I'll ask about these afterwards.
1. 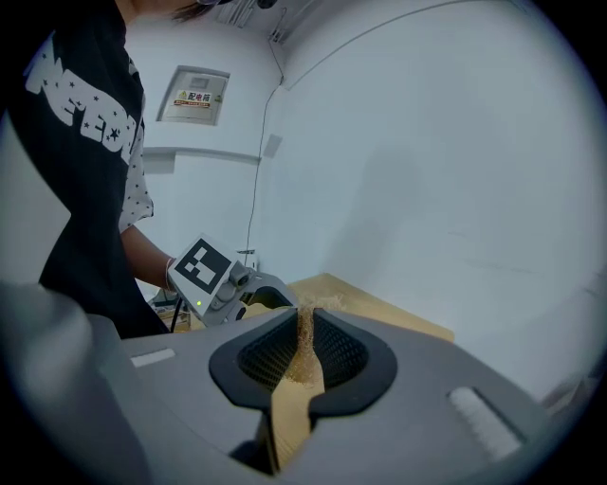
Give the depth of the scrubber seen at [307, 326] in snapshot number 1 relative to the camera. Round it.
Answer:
approx. 11 cm
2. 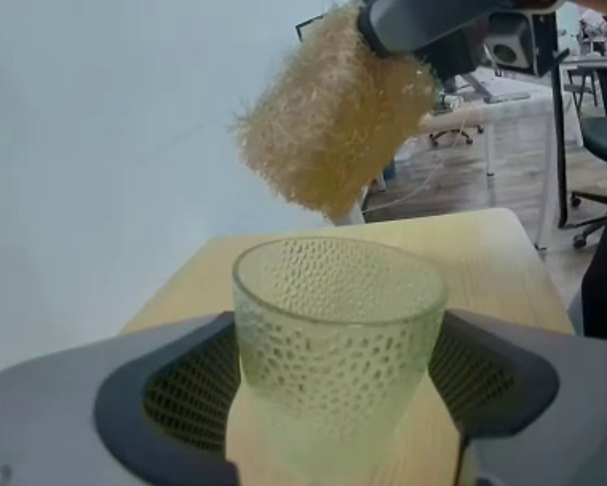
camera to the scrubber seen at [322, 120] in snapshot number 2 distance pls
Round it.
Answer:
approx. 8 cm
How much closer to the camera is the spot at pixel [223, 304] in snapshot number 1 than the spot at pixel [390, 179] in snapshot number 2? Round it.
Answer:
172 cm
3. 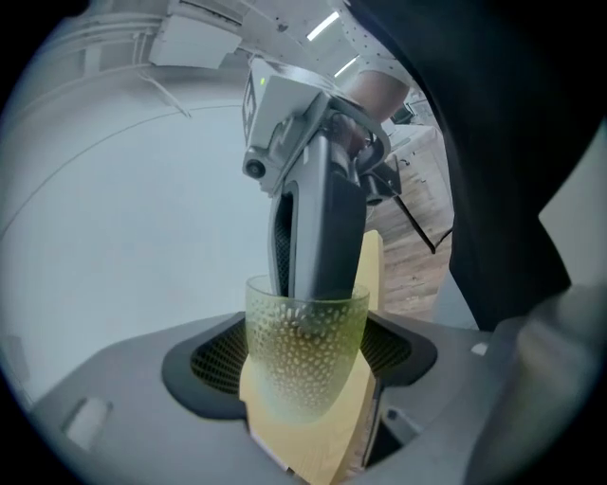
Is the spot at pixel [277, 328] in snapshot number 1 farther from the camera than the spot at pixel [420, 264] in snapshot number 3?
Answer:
no
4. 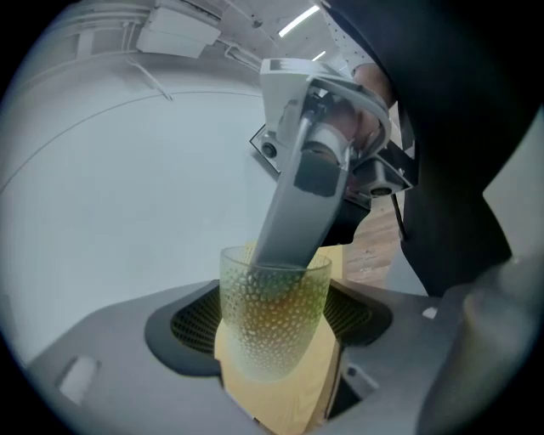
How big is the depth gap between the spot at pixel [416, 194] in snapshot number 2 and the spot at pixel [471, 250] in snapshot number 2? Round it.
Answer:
approx. 134 cm
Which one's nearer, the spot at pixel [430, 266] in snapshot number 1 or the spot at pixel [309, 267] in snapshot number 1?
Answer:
the spot at pixel [430, 266] in snapshot number 1
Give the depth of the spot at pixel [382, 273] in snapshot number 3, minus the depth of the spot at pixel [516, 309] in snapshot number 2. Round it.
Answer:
14 cm
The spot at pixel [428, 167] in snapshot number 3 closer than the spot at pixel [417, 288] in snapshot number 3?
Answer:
no
